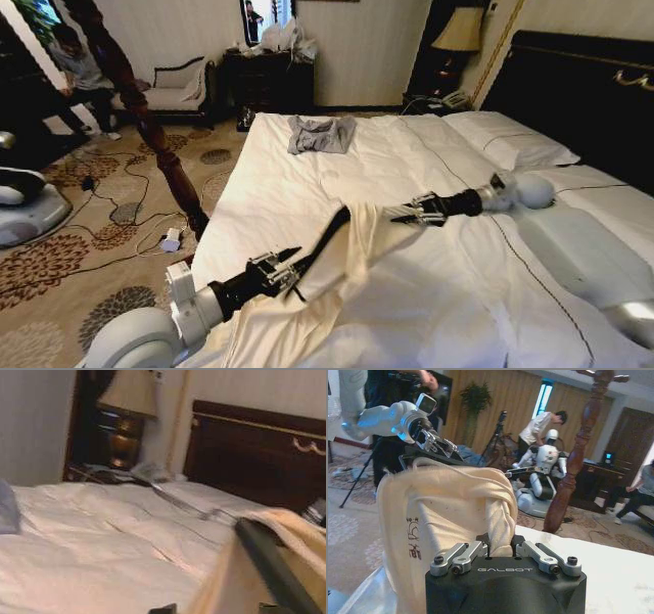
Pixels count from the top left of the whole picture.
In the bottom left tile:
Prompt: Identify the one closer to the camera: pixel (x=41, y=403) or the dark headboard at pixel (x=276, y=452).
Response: That would be the dark headboard at pixel (x=276, y=452).

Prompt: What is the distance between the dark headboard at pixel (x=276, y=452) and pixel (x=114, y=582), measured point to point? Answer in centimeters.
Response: 146.6 centimeters or so.

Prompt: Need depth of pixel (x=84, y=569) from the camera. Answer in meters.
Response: The camera is 1.002 meters from pixel (x=84, y=569).

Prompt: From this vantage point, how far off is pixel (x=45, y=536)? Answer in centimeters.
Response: I'd estimate 123.3 centimeters.

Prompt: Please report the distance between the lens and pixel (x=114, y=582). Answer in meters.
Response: Depth: 0.962 meters.

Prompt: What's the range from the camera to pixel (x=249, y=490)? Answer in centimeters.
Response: Close to 227.2 centimeters.

